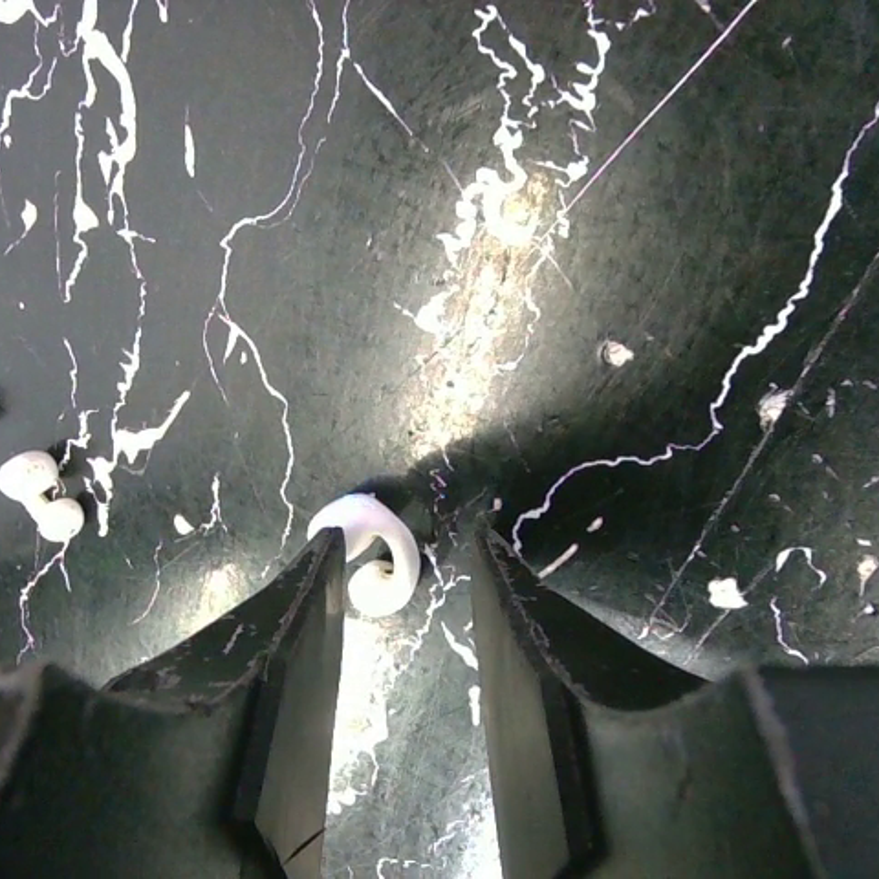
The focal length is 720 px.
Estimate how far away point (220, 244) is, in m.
0.160
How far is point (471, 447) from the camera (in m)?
0.146
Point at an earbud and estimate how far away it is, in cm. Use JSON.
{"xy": [28, 475], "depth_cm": 20.4}
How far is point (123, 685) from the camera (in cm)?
7.3
